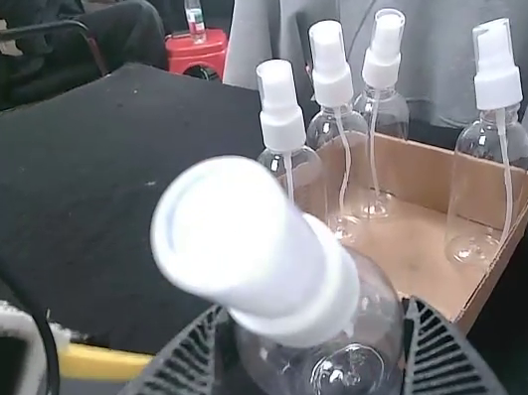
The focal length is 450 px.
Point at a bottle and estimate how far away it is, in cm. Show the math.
Position in the image: (491, 159)
Opposite edges: (475, 264), (511, 36)
Size in pixels = √((511 - 475)² + (264 - 36)²) = 231 px
Actual size ≈ 14.0 cm
Depth = focal length × actual size / size in pixels = 450 × 14.0 / 231 = 27.3 cm
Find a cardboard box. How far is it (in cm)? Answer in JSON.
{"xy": [403, 242], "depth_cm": 32.9}
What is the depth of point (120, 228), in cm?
36.3
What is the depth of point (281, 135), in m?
0.235
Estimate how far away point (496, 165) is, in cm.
25.9
